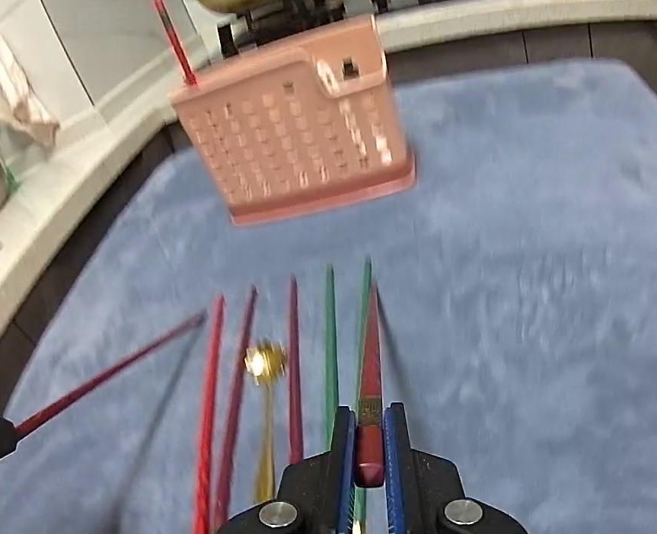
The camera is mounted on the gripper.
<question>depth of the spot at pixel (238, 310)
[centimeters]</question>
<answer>36.3 cm</answer>
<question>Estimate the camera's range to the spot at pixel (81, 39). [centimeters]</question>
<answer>80.9 cm</answer>
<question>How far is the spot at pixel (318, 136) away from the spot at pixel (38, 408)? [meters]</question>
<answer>0.357 m</answer>
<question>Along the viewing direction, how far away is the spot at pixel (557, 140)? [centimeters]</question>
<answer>38.9 cm</answer>
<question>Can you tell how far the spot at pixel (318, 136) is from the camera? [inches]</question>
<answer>15.1 in</answer>
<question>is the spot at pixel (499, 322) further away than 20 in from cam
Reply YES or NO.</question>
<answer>NO</answer>
